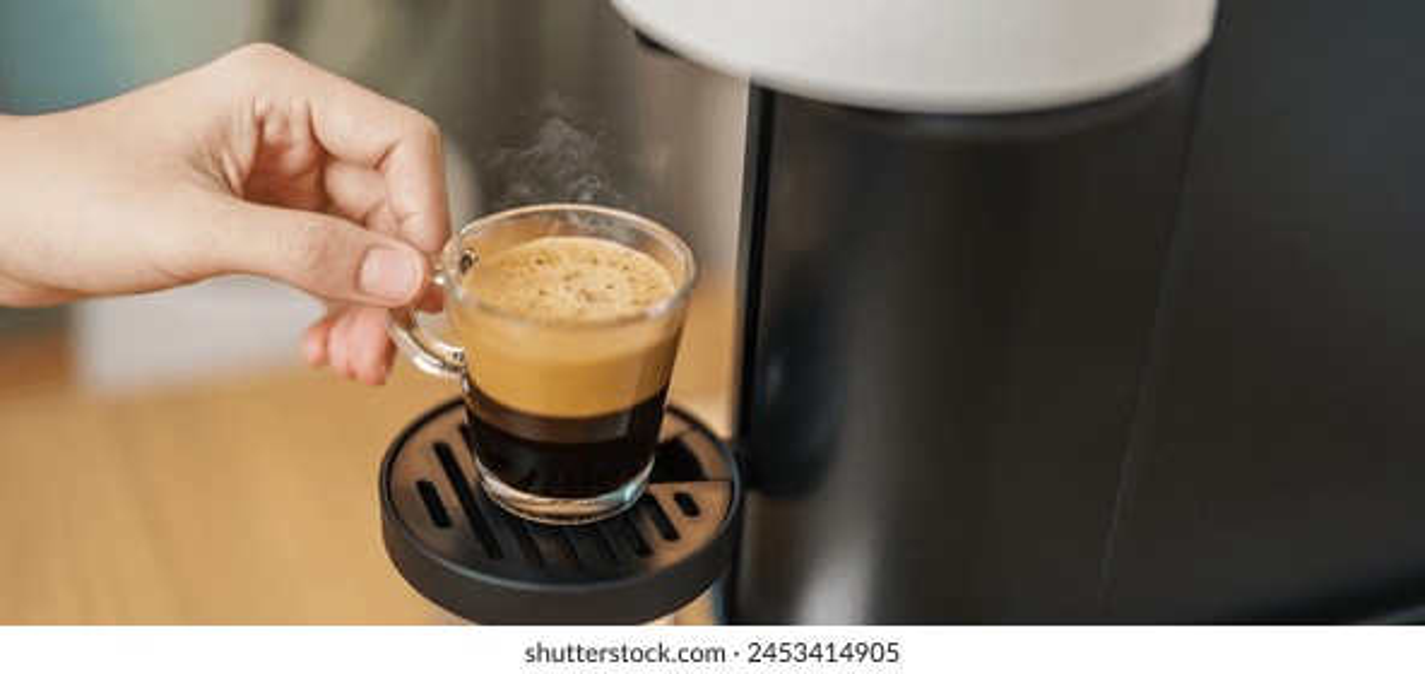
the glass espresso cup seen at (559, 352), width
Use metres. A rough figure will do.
0.07

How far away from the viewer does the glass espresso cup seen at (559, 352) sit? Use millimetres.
646

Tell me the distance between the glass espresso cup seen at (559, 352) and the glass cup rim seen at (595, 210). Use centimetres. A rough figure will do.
6

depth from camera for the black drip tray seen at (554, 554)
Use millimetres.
664

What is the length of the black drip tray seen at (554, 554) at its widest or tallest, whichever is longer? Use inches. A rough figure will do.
4

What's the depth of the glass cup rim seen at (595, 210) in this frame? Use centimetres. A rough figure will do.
69

